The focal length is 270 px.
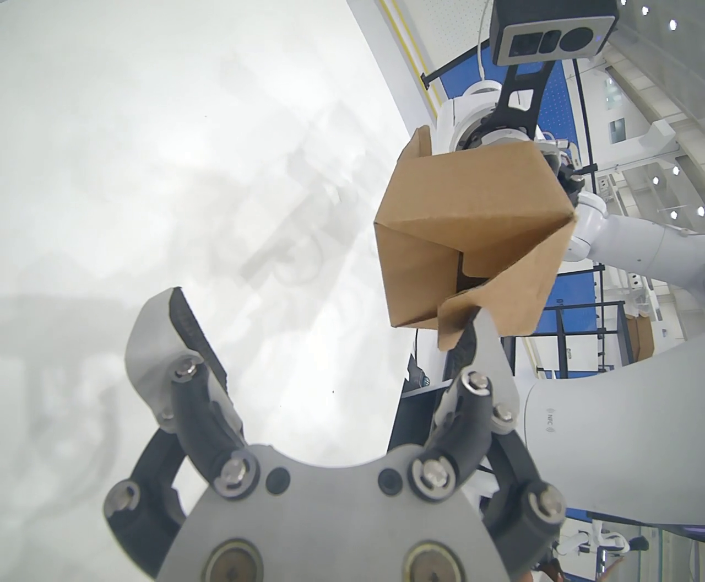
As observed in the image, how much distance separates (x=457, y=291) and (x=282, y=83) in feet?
1.12

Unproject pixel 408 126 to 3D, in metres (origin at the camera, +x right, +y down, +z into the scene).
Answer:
(0.570, -1.349, 2.063)

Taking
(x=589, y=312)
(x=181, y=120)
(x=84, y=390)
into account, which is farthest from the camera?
(x=589, y=312)

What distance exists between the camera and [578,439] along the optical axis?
366mm

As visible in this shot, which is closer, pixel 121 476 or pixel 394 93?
pixel 121 476

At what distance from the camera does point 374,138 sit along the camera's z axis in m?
0.48

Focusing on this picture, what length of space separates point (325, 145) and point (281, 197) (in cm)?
12.9

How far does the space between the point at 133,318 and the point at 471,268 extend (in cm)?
21.8

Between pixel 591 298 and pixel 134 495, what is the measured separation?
4.29 meters

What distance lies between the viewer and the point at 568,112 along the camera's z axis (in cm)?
213.7

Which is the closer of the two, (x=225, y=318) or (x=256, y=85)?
(x=225, y=318)

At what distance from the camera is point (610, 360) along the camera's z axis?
2.88 metres

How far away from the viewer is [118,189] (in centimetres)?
18.2

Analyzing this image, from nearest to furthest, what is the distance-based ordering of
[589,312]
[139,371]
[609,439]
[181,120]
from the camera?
[139,371], [181,120], [609,439], [589,312]

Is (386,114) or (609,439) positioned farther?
(386,114)

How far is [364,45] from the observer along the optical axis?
482mm

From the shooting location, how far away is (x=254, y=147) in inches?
10.88

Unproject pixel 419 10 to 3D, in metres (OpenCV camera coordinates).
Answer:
(0.694, -2.385, 2.027)

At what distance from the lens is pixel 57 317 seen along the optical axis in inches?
5.94

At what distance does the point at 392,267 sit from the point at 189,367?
10.1 cm

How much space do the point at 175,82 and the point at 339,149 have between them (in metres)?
0.23

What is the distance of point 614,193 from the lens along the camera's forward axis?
329.6 centimetres

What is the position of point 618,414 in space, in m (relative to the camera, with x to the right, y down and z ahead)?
(0.398, 0.167, 0.340)
